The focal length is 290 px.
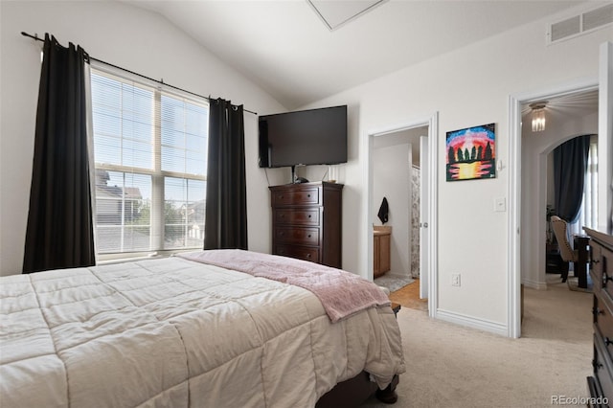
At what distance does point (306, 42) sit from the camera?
9.75 ft

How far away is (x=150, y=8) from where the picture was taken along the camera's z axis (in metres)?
2.89

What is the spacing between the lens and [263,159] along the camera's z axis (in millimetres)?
3799

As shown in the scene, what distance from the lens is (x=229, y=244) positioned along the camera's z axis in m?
3.33

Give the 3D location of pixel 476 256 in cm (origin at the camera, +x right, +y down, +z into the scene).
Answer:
(153, 47, 261)

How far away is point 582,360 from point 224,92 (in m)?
4.04

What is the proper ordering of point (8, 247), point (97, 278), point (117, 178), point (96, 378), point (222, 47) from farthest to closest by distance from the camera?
1. point (222, 47)
2. point (117, 178)
3. point (8, 247)
4. point (97, 278)
5. point (96, 378)

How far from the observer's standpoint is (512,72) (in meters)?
2.44

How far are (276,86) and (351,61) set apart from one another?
111 centimetres

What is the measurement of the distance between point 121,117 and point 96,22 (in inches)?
32.2

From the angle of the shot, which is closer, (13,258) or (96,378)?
(96,378)

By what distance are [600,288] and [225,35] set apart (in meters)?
3.54

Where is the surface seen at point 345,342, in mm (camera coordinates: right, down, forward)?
(158, 565, 1188)

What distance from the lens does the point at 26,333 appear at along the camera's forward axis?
32.1 inches

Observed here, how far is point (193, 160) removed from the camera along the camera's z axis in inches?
131

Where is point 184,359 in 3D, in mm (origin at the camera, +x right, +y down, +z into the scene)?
(-333, 424, 792)

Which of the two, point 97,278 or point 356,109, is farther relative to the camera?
point 356,109

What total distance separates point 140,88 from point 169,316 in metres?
2.76

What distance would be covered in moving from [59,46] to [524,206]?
5.49 meters

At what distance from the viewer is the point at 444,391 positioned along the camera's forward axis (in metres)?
1.64

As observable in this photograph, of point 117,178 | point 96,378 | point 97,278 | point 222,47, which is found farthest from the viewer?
point 222,47

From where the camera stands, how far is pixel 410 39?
8.84ft
